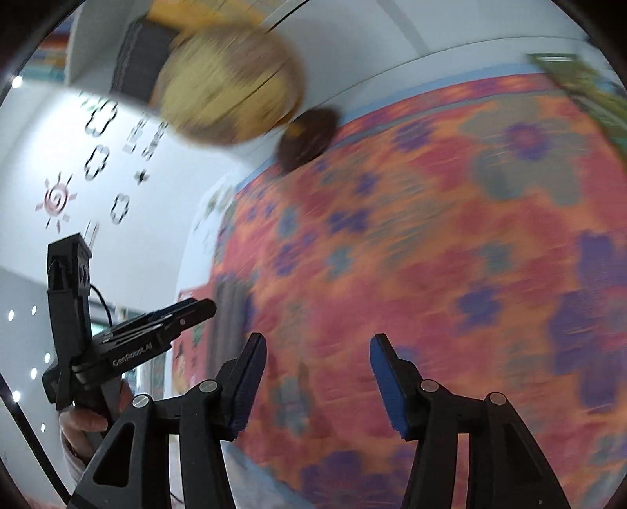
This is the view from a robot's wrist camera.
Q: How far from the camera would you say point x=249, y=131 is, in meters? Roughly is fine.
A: 0.25m
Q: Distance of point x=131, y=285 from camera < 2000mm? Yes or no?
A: yes
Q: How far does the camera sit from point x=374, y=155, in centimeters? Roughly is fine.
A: 23cm
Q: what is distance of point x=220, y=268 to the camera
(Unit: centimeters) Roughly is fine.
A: 41cm
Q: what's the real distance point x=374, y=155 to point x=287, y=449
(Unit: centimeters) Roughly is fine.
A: 32cm
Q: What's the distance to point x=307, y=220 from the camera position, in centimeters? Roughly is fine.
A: 27cm
